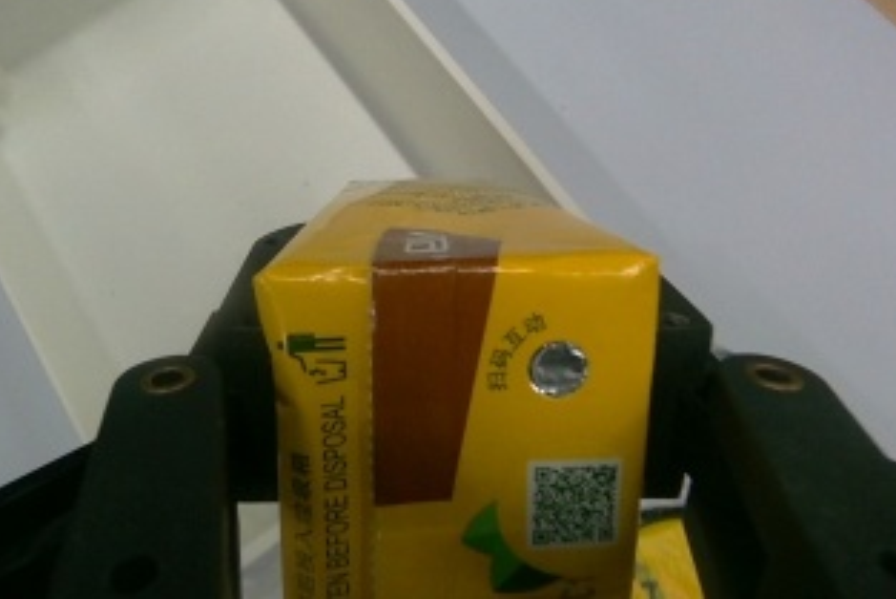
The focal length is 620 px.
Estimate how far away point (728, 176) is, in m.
0.29
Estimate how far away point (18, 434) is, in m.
0.29
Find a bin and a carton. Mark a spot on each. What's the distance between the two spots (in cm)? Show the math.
Bin: pixel (10, 10), depth ≈ 30.8 cm
Carton: pixel (459, 385), depth ≈ 6.9 cm
Gap in the image plane ≈ 24.3 cm
Depth gap = 30.8 − 6.9 = 23.9 cm
Straight-line distance = √(gap in the image plane² + depth gap²) = √(24.3² + 23.9²) = 34.1 cm
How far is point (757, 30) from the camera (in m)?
0.31
